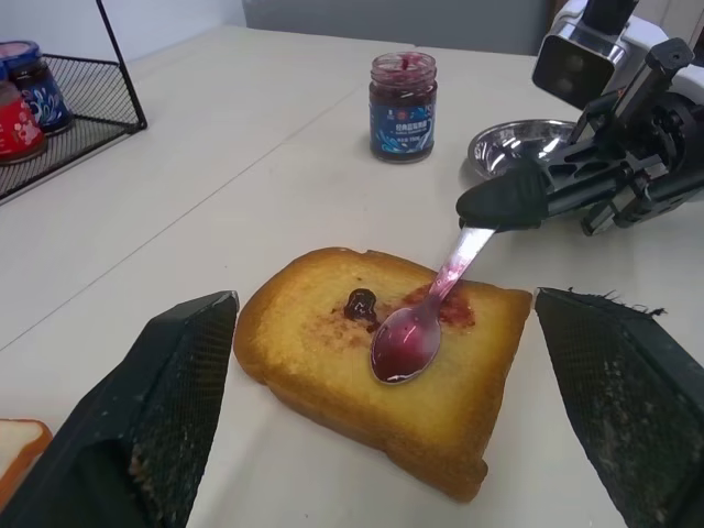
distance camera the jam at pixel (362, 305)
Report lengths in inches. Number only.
9.0
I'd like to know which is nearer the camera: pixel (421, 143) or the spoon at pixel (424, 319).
spoon at pixel (424, 319)
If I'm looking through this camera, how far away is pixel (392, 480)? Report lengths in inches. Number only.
7.2
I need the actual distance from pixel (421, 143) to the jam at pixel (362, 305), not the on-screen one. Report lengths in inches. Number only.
7.7
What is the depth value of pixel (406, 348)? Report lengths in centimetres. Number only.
19.5
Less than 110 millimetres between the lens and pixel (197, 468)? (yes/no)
yes
